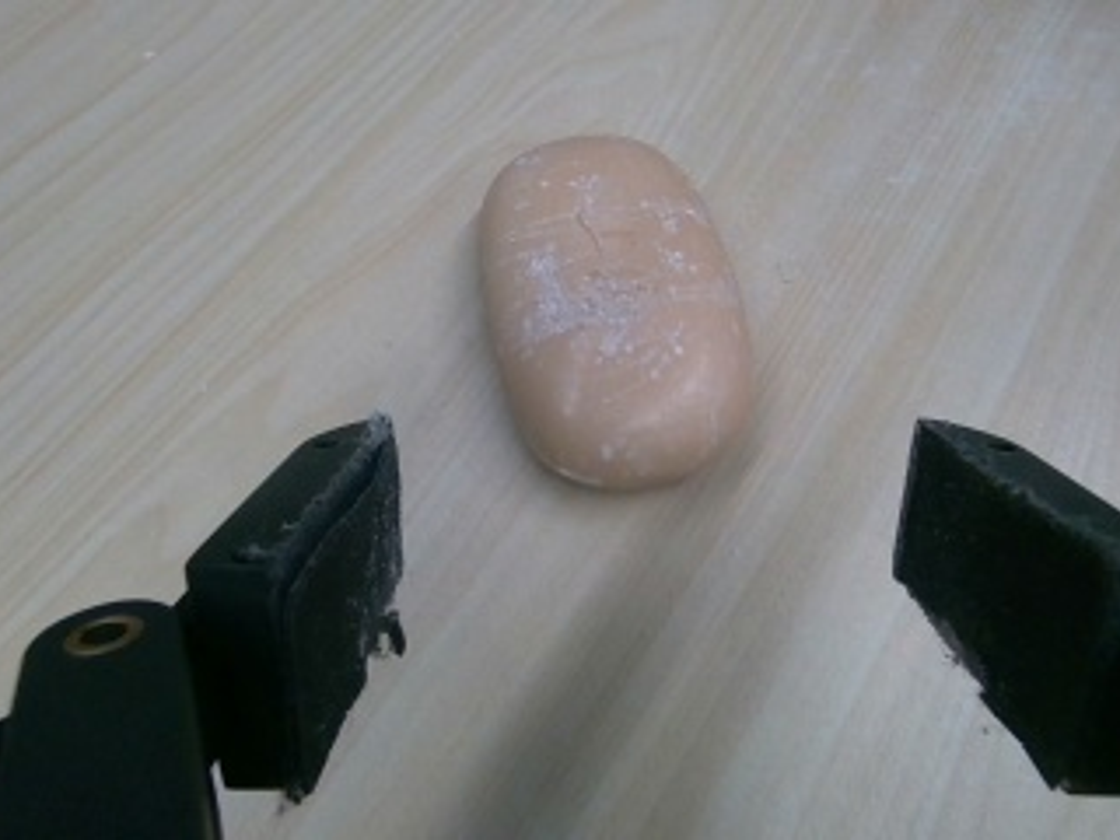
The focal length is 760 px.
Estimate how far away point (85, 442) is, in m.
0.179
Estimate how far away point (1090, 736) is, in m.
0.069
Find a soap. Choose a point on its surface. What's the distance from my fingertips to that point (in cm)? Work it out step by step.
Where the fingertips would meet: pixel (653, 463), depth ≈ 11.2 cm
Soap: pixel (614, 306), depth ≈ 16.2 cm
Ahead = object depth − fingertip depth = 16.2 − 11.2 = 5.0 cm
Right of the fingertips ≈ -0.4 cm
Down from the fingertips ≈ -3.1 cm
Distance = √(ahead² + right² + down²) = √(5.0² + (-0.4)² + (-3.1)²) = 5.9 cm
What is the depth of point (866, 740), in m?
0.152
